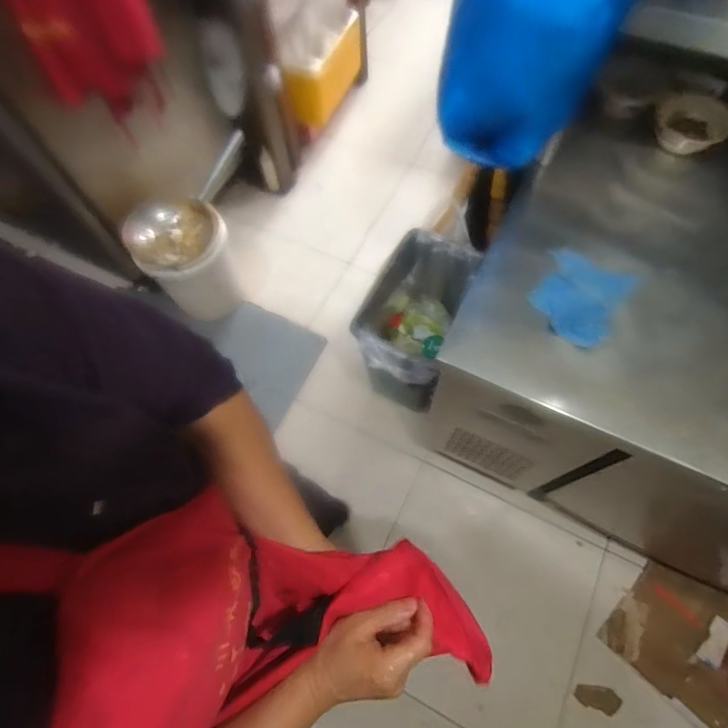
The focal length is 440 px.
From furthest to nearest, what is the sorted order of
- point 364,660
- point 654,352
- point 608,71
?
point 608,71, point 654,352, point 364,660

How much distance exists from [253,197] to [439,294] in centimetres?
104.5

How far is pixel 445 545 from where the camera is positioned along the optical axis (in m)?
1.300

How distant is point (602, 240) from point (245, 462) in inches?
30.39

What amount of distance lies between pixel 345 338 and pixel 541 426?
872 mm

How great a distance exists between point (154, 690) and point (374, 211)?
1.869 metres

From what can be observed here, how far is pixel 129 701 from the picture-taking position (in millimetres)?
246

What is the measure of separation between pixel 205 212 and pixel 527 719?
67.62 inches

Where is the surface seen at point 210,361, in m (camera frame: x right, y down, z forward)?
(-0.146, -0.002, 0.423)

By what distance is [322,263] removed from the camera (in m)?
1.616

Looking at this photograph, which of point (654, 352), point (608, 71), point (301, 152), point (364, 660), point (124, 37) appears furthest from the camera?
point (301, 152)

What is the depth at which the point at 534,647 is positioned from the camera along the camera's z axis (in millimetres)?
1239

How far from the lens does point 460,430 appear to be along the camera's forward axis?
3.534ft

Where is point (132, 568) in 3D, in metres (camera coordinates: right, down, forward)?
(-0.132, 0.117, 0.254)

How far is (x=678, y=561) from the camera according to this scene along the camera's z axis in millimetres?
1188

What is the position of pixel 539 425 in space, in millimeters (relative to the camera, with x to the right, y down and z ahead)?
(338, 118, 854)

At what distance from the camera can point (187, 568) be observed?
0.303 meters

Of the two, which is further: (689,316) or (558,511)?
(558,511)

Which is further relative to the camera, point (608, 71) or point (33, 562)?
point (608, 71)

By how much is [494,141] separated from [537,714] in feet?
4.542

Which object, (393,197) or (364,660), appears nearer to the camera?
(364,660)

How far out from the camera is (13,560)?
199 mm

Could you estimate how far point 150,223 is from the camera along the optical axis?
1.384m
